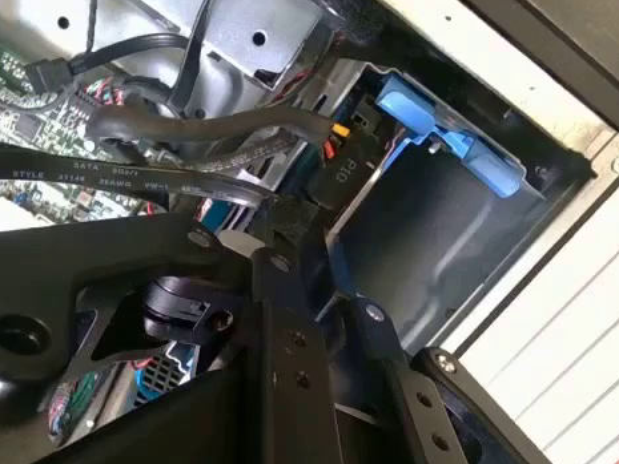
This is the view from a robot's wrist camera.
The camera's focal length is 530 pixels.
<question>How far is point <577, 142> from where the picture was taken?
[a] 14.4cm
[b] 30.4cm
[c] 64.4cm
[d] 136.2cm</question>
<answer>[a] 14.4cm</answer>
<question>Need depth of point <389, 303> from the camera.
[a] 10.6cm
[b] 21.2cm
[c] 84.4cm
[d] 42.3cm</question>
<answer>[b] 21.2cm</answer>
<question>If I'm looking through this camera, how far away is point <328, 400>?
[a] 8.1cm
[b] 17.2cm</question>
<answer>[a] 8.1cm</answer>
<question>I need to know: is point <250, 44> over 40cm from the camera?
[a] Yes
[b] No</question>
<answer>[b] No</answer>
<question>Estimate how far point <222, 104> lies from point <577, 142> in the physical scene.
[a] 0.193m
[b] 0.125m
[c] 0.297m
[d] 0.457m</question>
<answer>[a] 0.193m</answer>
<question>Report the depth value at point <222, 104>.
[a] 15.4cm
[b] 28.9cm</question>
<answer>[b] 28.9cm</answer>
